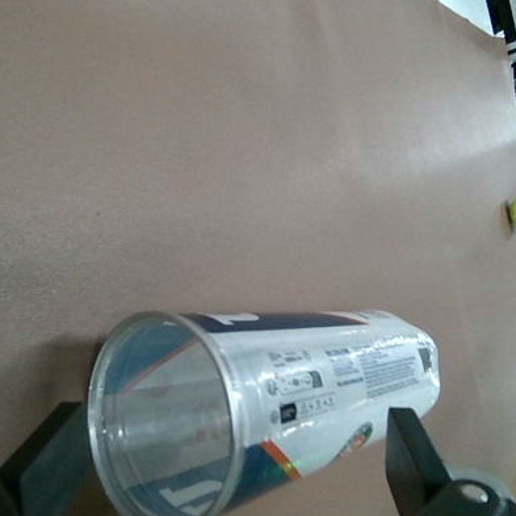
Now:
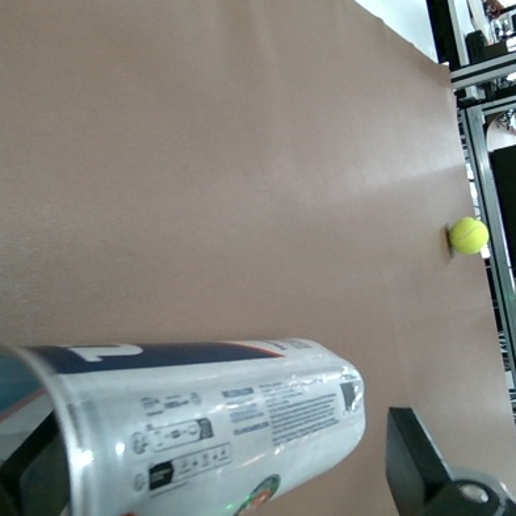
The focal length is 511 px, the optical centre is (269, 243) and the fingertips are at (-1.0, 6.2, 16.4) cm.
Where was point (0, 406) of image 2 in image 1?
[146, 364]
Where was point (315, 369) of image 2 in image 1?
[396, 336]
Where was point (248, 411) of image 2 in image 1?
[347, 368]
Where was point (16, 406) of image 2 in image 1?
[156, 364]
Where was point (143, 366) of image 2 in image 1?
[266, 329]
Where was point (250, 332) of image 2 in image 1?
[330, 305]
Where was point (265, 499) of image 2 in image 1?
[361, 444]
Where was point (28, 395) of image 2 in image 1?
[166, 355]
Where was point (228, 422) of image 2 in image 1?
[332, 375]
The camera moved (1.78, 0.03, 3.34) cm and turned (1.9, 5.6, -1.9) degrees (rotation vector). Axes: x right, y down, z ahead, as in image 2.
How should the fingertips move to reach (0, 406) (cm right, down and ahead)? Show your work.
In image 1: (146, 364)
Lens distortion: small
Without the rotation = (146, 364) rotated by (-1.9, -5.6, 1.9) degrees = (86, 381)
Disparity in x = 86 - 0 = 86 px
Pixels from centre = 86 - 269 = -183 px
Depth = (focal length * move right - pixels from centre * move ahead) / disparity = (511 * 1.78 - (-183) * 3.34) / 86 = (909.58 - (-611.22)) / 86 = 1520.8 / 86 = 17.7 cm
Right of the camera = (x - centre x) * depth / focal length = (0 - 269) * 17.7 / 511 = -9.3 cm
Down from the camera = (y - centre y) * depth / focal length = (406 - 243) * 17.7 / 511 = 5.6 cm
From the fingertips = (right, down, depth) - fingertips = (-9.3, 5.6, 17.7) - (-1.0, 6.2, 16.4) = (-8.3, -0.6, 1.3) cm
If I closed now, would that point be between the fingertips? no
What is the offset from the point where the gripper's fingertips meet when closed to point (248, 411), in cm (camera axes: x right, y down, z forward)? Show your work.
In image 1: (347, 368)
Lens distortion: small
Without the rotation = (347, 368) rotated by (-1.9, -5.6, 1.9) degrees = (292, 387)
Disparity in x = 292 - 248 = 44 px
Pixels from centre = 292 - 269 = 23 px
Depth = (focal length * move right - pixels from centre * move ahead) / disparity = (511 * 1.78 - 23 * 3.34) / 44 = (909.58 - 76.82) / 44 = 832.76 / 44 = 18.9 cm
Right of the camera = (x - centre x) * depth / focal length = (248 - 269) * 18.9 / 511 = -0.8 cm
Down from the camera = (y - centre y) * depth / focal length = (411 - 243) * 18.9 / 511 = 6.2 cm
From the fingertips = (right, down, depth) - fingertips = (-0.8, 6.2, 18.9) - (-1.0, 6.2, 16.4) = (0.2, 0.0, 2.5) cm
If I closed now, would that point be between the fingertips? no
